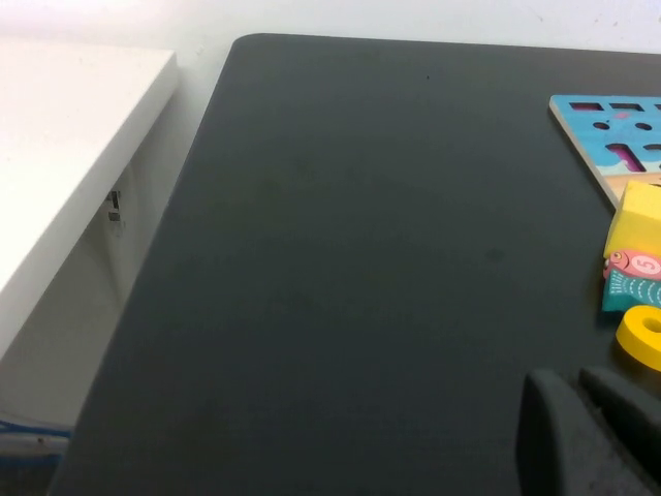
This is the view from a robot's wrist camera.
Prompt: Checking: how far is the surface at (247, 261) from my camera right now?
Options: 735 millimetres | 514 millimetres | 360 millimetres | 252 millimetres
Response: 360 millimetres

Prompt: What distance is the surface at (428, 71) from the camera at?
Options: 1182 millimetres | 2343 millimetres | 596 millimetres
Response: 596 millimetres

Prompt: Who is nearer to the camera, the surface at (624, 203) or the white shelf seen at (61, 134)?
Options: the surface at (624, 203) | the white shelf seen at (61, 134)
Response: the surface at (624, 203)

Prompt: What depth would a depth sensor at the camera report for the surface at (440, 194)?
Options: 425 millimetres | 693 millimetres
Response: 425 millimetres

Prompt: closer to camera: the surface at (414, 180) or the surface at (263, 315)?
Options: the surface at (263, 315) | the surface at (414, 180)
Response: the surface at (263, 315)

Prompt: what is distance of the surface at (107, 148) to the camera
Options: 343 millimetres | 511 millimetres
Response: 511 millimetres

